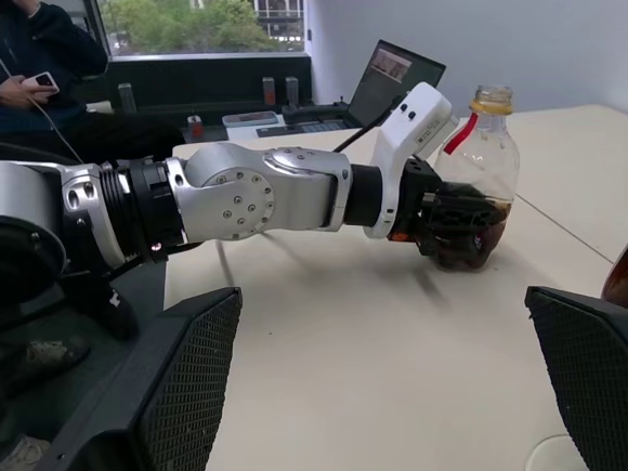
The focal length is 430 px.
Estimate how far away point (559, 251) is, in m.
0.42
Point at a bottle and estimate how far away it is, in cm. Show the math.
Location: (478, 165)
Endpoints: (476, 269), (478, 89)
Apparent size = sqrt((478 - 476)**2 + (269 - 89)**2) = 180 px
True size ~ 15.3 cm
Distance = focal length * true size / apparent size = 430 * 15.3 / 180 = 36.5 cm
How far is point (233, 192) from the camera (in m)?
0.28
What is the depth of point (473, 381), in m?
0.29
